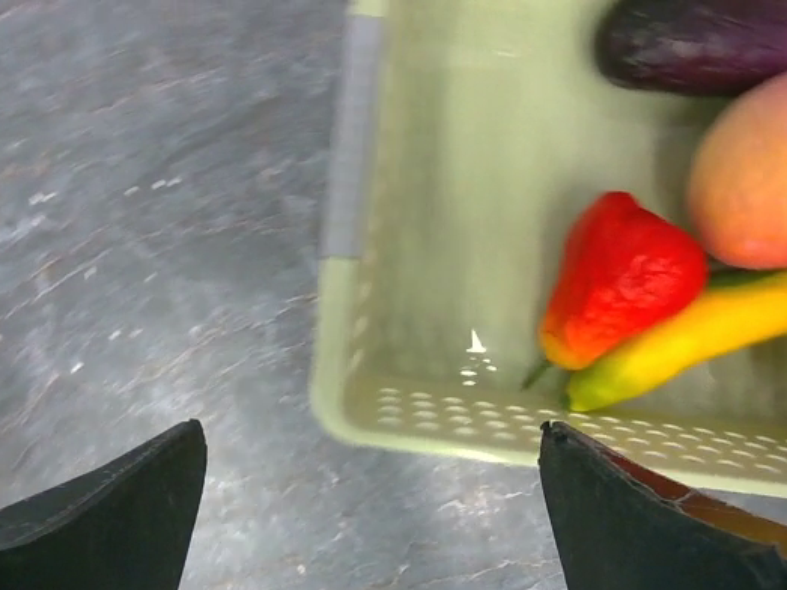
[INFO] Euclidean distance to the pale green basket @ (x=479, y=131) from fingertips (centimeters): 18
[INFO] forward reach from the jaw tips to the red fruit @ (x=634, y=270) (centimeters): 9
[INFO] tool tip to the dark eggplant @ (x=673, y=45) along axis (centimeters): 17
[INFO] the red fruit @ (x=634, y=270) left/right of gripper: right
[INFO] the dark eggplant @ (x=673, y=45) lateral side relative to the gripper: right
